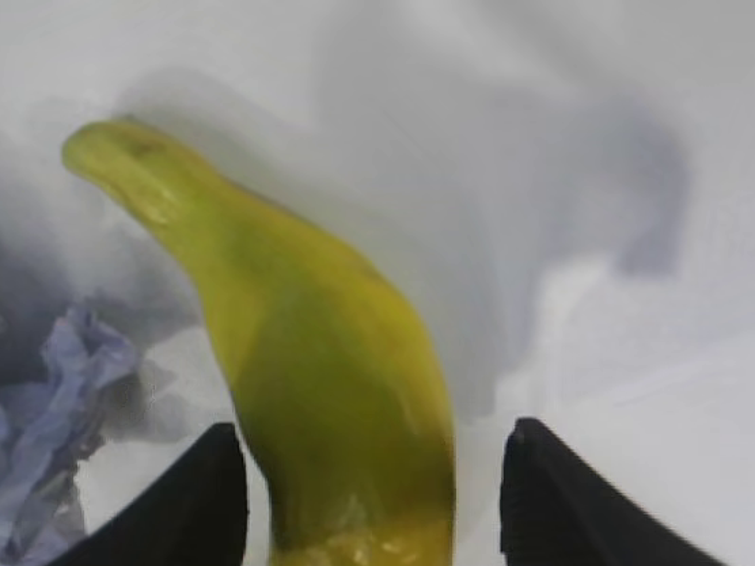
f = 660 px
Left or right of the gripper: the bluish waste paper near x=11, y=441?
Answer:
Pretty sure it's left.
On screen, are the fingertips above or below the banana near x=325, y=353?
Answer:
In the picture, the fingertips are below the banana near x=325, y=353.
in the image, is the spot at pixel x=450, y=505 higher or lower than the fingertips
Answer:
The spot at pixel x=450, y=505 is lower in the image.
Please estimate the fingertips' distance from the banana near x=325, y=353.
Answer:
Distance is 2.8 centimetres.
